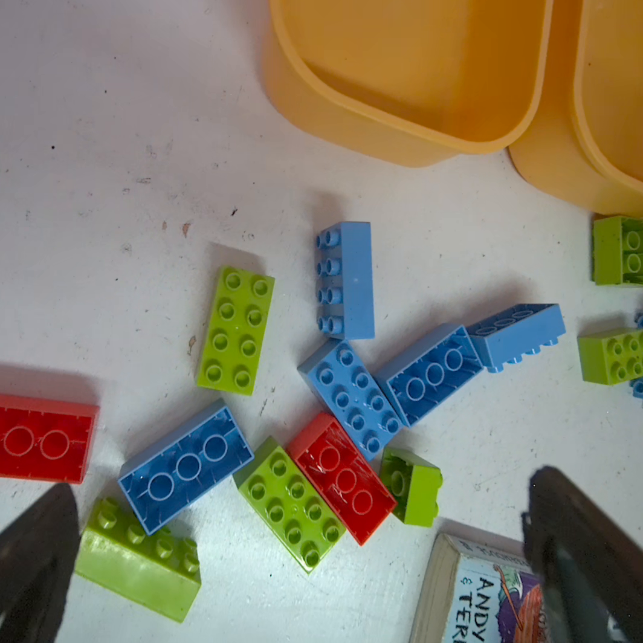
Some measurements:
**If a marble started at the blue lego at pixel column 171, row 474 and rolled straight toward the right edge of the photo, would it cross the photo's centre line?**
yes

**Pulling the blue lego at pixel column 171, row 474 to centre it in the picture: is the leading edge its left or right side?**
right

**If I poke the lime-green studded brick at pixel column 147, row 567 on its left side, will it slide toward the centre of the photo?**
yes

